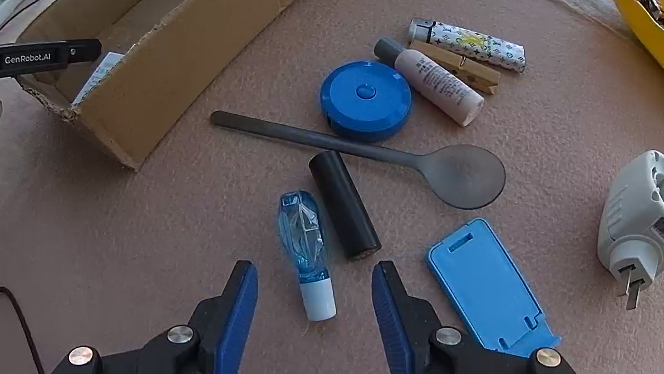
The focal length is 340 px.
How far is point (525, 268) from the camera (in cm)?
14.1
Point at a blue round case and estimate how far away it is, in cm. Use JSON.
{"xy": [365, 98], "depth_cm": 17.5}
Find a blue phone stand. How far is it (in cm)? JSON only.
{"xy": [483, 290], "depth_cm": 13.7}
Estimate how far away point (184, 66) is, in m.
0.175
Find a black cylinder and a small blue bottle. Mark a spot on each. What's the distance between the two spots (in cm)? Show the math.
Black cylinder: pixel (343, 207), depth ≈ 14.9 cm
Small blue bottle: pixel (303, 239), depth ≈ 13.6 cm
Gap in the image plane ≈ 2.1 cm
Depth gap = 14.9 − 13.6 = 1.3 cm
Total distance = √(gap in the image plane² + depth gap²) = √(2.1² + 1.3²) = 2.5 cm
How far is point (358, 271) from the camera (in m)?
0.151
